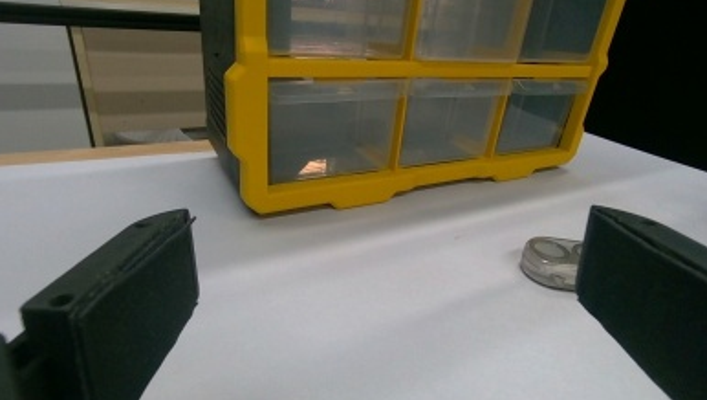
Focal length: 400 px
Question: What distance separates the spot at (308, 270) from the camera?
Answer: 25.8 centimetres

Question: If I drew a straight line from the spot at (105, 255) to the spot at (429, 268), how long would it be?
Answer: 22.8 centimetres

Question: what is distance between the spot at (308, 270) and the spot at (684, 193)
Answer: 43.9 centimetres

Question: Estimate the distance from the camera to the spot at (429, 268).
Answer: 27.3 centimetres

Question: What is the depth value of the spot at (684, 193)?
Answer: 44.4 centimetres

